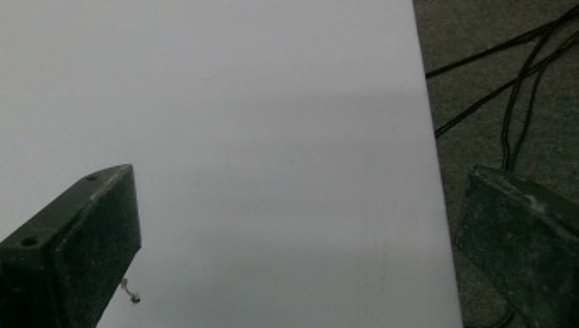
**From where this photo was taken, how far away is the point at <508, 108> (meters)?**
Estimated at 0.895 m.

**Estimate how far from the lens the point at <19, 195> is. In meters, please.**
Depth: 0.139 m.

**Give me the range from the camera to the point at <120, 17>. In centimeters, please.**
Depth: 19.0 cm.

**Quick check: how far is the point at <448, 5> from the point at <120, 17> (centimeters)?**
Just about 112.5 cm.

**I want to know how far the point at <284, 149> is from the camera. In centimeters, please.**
Somewhere near 12.9 cm.

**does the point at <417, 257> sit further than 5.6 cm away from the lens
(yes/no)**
Yes.

